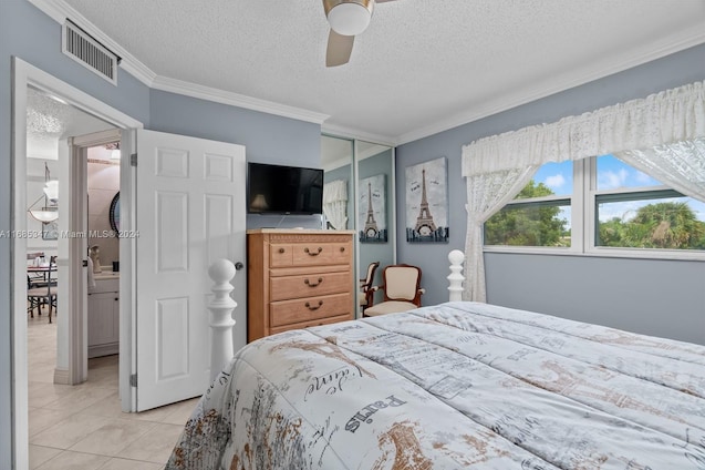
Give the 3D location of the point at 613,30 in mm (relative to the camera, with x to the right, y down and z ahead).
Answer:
(1636, -1280, 2134)

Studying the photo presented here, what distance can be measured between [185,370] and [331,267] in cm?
138

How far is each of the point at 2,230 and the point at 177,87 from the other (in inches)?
68.2

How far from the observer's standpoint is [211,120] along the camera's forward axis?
9.78ft

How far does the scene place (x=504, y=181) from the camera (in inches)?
127

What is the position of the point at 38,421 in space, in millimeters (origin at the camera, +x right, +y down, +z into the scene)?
(-2114, 1253, 2281)

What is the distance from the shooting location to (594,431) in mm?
670

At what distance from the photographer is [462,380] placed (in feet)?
3.02

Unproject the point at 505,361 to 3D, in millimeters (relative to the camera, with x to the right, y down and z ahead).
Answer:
(472, 392, 1054)

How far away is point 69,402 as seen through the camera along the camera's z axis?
8.41 ft

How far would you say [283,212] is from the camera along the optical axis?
3.21m

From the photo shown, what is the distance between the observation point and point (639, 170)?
2.38 meters

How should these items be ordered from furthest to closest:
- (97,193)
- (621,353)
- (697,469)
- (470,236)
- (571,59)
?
(97,193) → (470,236) → (571,59) → (621,353) → (697,469)

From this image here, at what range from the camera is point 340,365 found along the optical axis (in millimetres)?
995

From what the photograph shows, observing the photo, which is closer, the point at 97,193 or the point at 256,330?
the point at 256,330

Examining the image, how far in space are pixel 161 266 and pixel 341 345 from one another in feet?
6.16

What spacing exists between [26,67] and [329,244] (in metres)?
2.12

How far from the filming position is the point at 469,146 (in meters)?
3.52

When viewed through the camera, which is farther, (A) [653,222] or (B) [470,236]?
(B) [470,236]

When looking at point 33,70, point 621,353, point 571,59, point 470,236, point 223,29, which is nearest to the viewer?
point 621,353

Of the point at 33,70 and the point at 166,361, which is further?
the point at 166,361

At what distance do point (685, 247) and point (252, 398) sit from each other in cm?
285

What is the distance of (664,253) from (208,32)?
10.9ft
